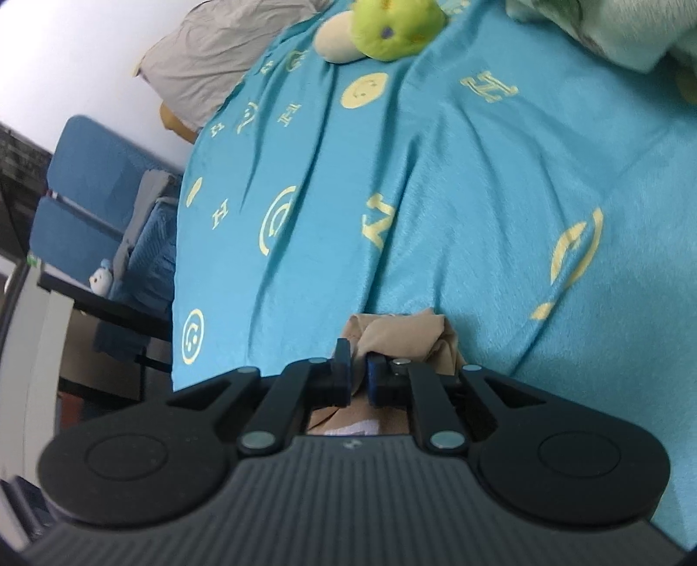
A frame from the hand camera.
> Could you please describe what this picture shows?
A black gripper is holding a bunched-up piece of brown fabric over a bed with a blue printed cover, with plush toys and a pillow toward the far end and a blue chair off to the left.
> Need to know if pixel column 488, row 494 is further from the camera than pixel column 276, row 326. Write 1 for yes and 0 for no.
0
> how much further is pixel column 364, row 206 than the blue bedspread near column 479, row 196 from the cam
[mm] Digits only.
62
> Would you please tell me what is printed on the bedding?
Yellow smiley faces and letters
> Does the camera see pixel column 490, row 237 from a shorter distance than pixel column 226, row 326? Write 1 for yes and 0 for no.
1
